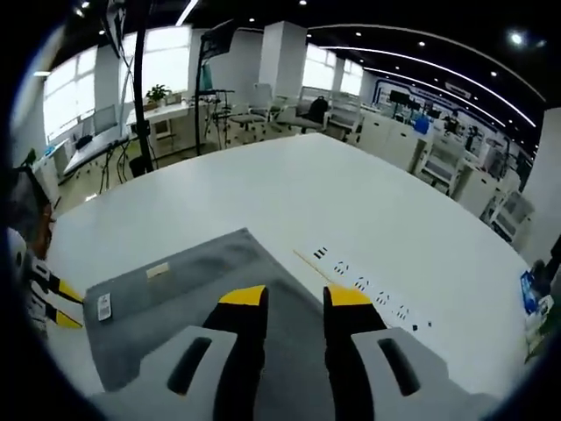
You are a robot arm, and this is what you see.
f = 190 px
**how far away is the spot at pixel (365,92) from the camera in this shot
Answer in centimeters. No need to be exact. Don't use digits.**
five hundred forty-five centimetres

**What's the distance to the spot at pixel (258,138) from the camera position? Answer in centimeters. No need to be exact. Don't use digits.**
two hundred eighty-seven centimetres

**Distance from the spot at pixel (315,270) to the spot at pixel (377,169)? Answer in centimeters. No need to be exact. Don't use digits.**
forty-nine centimetres

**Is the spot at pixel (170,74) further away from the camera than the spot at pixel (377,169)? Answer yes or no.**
yes

